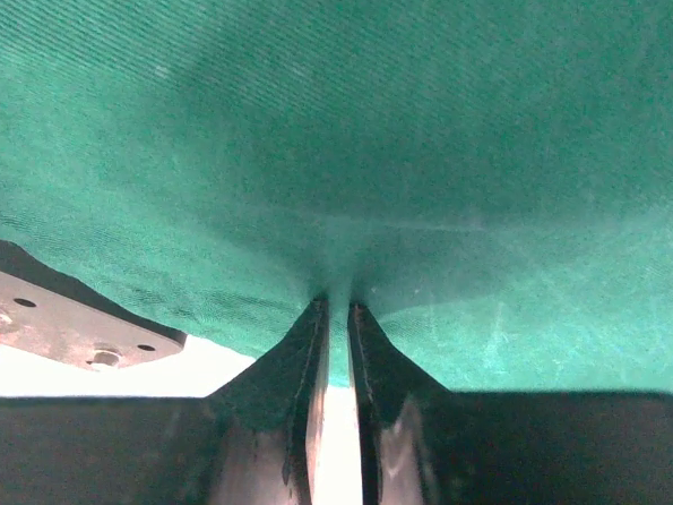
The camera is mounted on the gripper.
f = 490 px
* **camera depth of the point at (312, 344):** 0.106 m
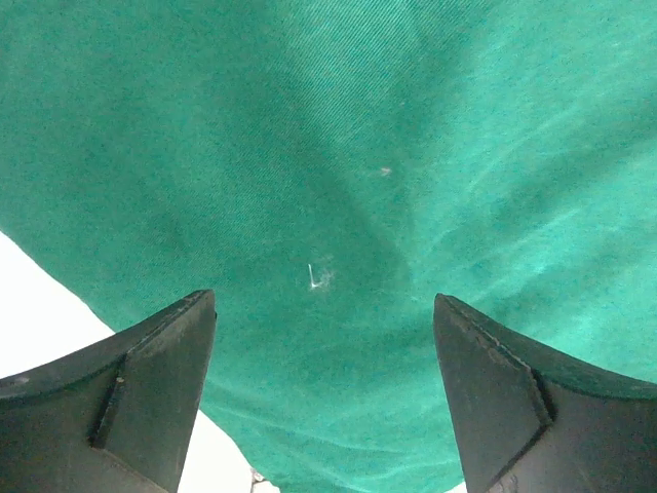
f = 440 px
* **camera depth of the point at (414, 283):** 0.163 m
